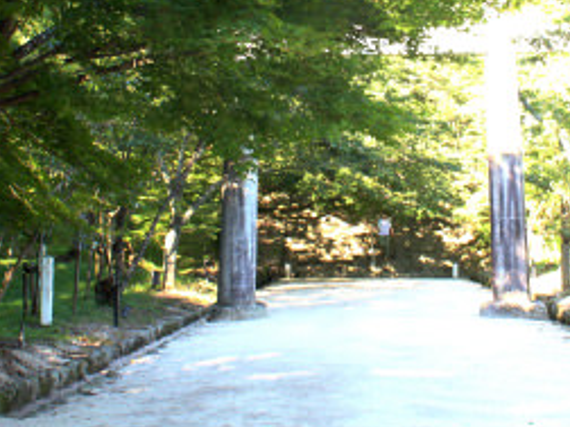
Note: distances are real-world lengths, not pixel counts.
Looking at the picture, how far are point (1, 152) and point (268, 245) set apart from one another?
31.2m

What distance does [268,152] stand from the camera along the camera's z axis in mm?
7786

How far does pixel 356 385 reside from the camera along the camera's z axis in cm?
912

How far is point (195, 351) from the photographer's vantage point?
12.9 metres

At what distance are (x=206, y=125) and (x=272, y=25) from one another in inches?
62.8

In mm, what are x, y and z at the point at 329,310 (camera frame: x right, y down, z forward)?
(938, 2053, 20309)

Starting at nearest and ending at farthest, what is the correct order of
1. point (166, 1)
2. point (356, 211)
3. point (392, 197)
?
point (166, 1)
point (392, 197)
point (356, 211)

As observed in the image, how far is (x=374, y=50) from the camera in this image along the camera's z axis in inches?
371

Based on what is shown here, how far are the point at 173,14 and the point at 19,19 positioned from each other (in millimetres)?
2647

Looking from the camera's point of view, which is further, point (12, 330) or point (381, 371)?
point (12, 330)

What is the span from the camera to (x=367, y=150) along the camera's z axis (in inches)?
1137

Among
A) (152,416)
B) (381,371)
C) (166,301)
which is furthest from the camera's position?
(166,301)

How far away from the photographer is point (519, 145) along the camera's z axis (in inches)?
704

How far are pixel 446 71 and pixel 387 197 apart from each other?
453 cm

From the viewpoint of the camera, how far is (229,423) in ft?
23.6

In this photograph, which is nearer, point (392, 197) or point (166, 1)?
point (166, 1)

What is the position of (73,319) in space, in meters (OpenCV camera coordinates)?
(-3.04, 1.54, 14.17)

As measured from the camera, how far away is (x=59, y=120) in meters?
7.76

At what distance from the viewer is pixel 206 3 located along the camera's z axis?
5943 millimetres

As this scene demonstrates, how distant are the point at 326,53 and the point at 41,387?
160 inches

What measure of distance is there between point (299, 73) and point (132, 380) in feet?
13.9

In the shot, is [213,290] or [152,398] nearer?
[152,398]

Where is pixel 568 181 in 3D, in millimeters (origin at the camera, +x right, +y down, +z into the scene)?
(4265, -477, 14224)
